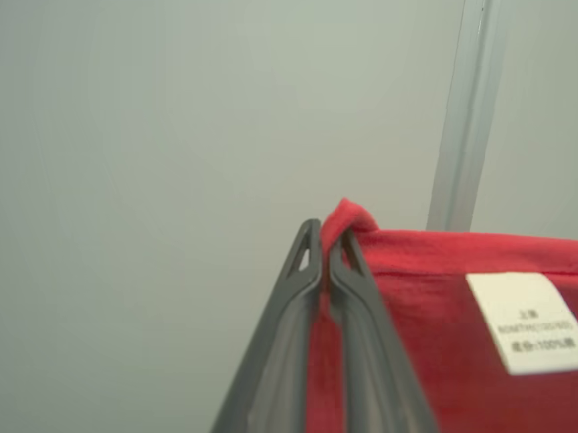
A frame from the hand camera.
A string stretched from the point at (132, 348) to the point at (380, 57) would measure 44.2 centimetres.
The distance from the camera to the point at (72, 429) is 42.6 centimetres.
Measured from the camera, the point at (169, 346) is 40.8 centimetres away.
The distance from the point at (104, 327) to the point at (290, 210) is 25.2 centimetres.
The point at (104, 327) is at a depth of 39.1 centimetres.
